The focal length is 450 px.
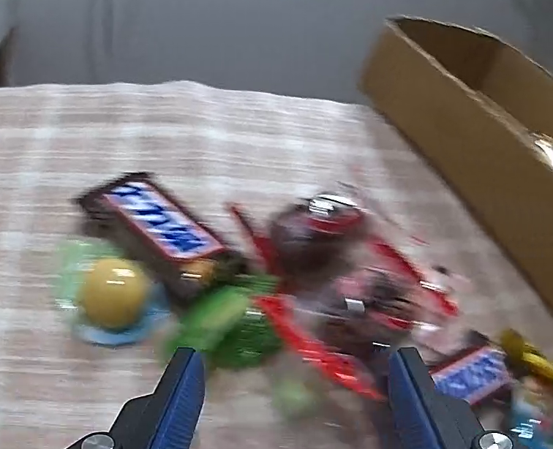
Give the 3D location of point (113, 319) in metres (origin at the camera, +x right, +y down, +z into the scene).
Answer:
(-0.058, 0.033, 0.151)

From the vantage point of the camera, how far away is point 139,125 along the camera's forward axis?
0.763ft

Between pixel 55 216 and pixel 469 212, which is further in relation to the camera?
pixel 469 212

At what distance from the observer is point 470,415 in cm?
8.4

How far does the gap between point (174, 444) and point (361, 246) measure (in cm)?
12.2

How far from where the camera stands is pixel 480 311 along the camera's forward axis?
20.3 centimetres

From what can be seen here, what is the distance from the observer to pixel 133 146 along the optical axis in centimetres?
22.1

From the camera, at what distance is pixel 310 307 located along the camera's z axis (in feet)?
0.508

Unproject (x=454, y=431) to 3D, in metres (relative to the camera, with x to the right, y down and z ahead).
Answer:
(0.035, 0.041, 0.078)

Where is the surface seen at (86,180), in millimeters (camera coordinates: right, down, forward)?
(-89, -21, 198)

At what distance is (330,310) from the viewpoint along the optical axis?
6.05 inches

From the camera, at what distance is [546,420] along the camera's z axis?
148 millimetres

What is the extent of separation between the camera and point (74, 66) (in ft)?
2.011

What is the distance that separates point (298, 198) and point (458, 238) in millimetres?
93

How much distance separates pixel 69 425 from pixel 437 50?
14.02 inches

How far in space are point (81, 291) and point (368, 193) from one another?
0.157 metres

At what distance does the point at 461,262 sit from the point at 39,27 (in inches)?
25.10

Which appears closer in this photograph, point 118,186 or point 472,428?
point 472,428

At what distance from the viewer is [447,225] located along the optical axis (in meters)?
0.242

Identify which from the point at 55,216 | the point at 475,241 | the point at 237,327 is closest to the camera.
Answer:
the point at 237,327

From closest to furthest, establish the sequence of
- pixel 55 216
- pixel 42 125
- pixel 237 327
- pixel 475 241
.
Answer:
pixel 237 327, pixel 55 216, pixel 42 125, pixel 475 241

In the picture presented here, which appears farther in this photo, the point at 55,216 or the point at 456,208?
the point at 456,208

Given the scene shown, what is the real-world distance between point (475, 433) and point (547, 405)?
0.365ft
